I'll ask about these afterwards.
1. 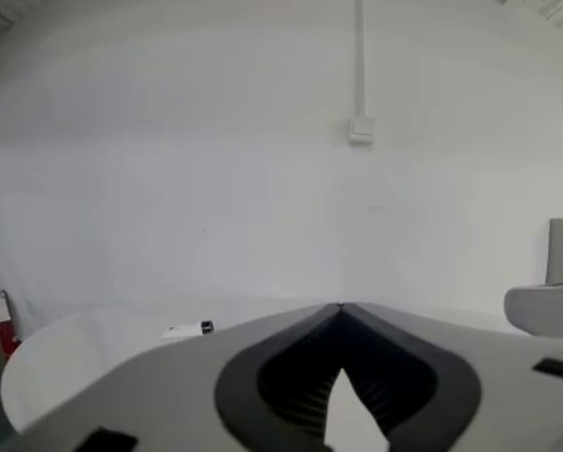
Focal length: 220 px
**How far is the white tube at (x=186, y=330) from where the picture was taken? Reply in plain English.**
Along the camera's viewing axis, the white tube at (x=186, y=330) is 21.1 inches out.

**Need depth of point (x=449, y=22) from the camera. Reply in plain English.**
In camera coordinates, point (x=449, y=22) has a depth of 22.6 inches.

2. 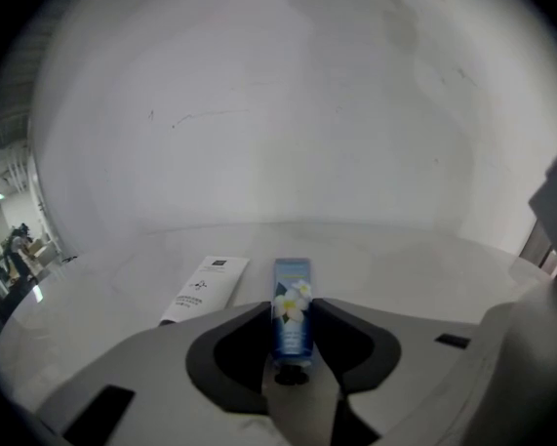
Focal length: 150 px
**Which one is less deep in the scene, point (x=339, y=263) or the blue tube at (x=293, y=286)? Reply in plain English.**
For point (x=339, y=263) versus the blue tube at (x=293, y=286), closer to the camera is the blue tube at (x=293, y=286).

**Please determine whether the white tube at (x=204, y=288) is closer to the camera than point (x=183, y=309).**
Nope.

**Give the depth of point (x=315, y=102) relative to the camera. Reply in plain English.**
The distance between the camera and point (x=315, y=102) comes out to 6.4 inches.

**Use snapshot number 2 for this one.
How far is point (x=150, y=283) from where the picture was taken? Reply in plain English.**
The depth of point (x=150, y=283) is 4.9 inches.

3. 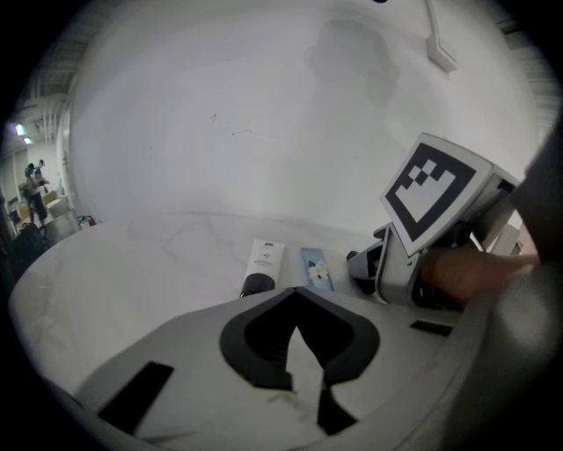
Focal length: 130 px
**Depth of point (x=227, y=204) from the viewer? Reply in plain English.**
The image puts point (x=227, y=204) at a depth of 11.6 inches.

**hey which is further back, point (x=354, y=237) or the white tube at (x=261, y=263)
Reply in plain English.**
Of point (x=354, y=237) and the white tube at (x=261, y=263), the more remote from the camera is point (x=354, y=237).

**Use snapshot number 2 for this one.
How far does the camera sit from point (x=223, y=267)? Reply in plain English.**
Seen from the camera, point (x=223, y=267) lies at a depth of 5.1 inches.

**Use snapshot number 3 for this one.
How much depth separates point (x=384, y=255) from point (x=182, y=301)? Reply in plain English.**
Along the optical axis, point (x=182, y=301) is offset behind point (x=384, y=255) by 0.8 inches.

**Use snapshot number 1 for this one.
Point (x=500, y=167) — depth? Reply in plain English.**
From the look of it, point (x=500, y=167) is 24.5 inches from the camera.

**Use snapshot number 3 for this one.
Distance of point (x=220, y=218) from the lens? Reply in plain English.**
From the lens, point (x=220, y=218) is about 10.4 inches away.

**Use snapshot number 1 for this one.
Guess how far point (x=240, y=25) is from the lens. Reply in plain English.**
The image puts point (x=240, y=25) at a depth of 26.8 inches.

